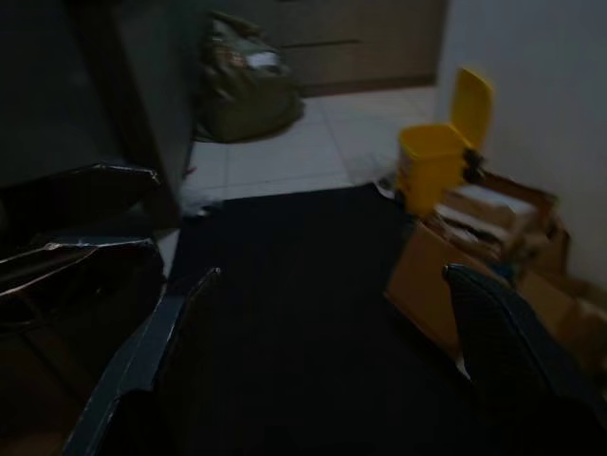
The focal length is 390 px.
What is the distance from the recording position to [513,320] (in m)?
0.078

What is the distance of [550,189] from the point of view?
83.5cm

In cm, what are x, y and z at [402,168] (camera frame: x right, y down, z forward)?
(31.5, -17.6, 123.7)

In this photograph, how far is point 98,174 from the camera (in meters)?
0.182

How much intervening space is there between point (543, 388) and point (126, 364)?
76mm

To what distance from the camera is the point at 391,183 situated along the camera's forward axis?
136.5cm

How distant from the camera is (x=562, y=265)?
796 mm

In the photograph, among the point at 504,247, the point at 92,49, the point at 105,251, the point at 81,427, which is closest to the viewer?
the point at 81,427

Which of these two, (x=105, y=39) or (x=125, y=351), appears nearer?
(x=125, y=351)

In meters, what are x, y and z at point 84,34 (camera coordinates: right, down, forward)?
(-0.492, -0.422, 0.859)

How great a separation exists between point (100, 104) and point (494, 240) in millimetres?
874

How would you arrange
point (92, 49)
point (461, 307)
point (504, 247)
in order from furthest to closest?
point (92, 49), point (504, 247), point (461, 307)

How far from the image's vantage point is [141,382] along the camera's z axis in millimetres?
67

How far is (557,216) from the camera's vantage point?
803mm

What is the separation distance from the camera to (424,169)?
3.715 ft

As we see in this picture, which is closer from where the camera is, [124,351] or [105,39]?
[124,351]

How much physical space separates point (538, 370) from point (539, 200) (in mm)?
839

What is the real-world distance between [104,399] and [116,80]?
1102mm

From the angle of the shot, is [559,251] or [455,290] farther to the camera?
[559,251]

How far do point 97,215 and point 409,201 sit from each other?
112.6 cm

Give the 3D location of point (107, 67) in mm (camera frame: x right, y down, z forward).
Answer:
(-499, -393, 971)

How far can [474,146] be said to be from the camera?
1.079 metres
